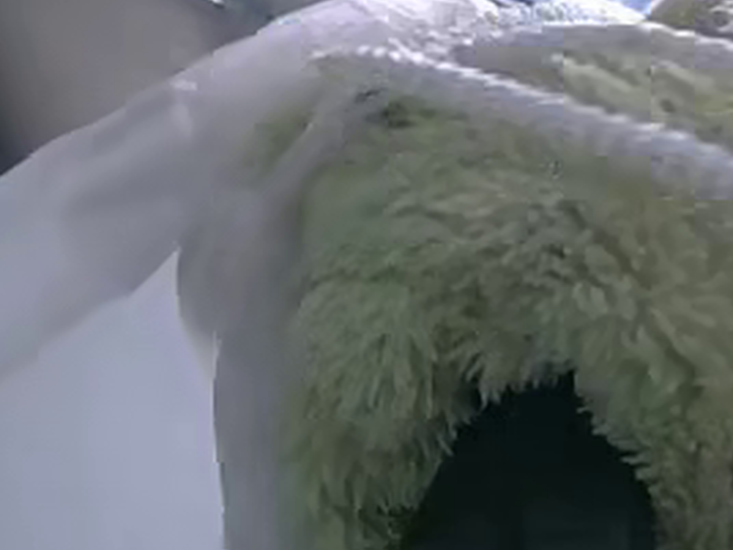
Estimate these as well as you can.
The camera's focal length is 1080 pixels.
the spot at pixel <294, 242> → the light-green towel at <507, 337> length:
2.4cm
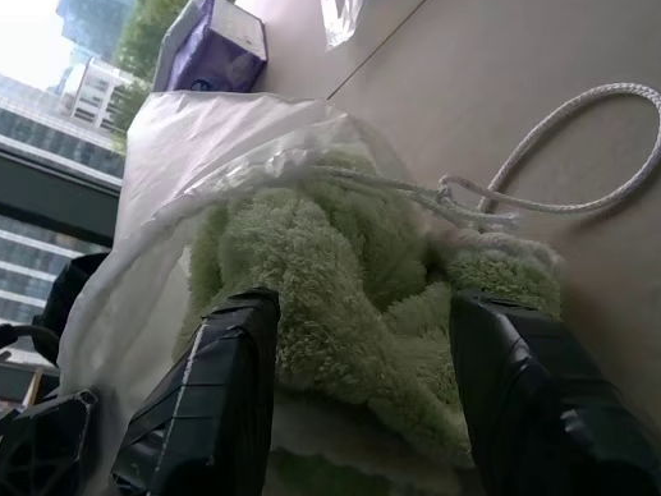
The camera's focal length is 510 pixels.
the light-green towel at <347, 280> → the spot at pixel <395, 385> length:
2.6cm
